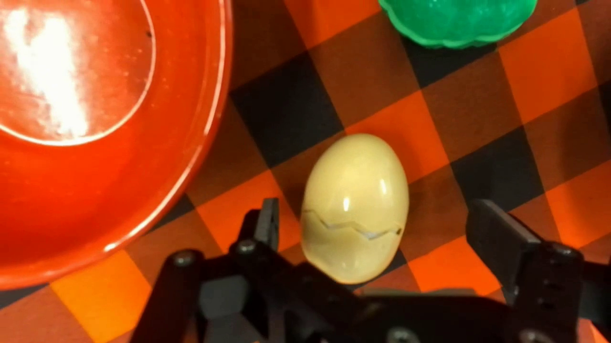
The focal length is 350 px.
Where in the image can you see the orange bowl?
(178, 114)

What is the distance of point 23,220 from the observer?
0.136m

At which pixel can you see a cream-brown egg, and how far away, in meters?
(355, 204), 0.141 meters

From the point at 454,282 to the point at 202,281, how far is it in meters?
0.146

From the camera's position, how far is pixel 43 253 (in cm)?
12.1

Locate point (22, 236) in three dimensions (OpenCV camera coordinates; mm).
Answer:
(-105, 24, 130)

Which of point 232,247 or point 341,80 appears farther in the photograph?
point 341,80

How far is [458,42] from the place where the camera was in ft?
0.424

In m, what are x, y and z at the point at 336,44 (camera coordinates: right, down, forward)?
(0.014, -0.057, 0.157)

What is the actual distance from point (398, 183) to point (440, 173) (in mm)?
41

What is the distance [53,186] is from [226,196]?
0.072m

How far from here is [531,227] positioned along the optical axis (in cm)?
18.8

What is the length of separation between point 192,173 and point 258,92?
0.061 meters

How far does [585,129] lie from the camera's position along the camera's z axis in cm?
17.6

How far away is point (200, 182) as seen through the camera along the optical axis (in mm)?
167

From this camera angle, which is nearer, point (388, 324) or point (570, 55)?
point (388, 324)

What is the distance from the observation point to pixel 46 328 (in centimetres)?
17.9

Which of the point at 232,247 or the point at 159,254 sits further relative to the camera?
the point at 159,254

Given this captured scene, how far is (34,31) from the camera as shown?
146 millimetres
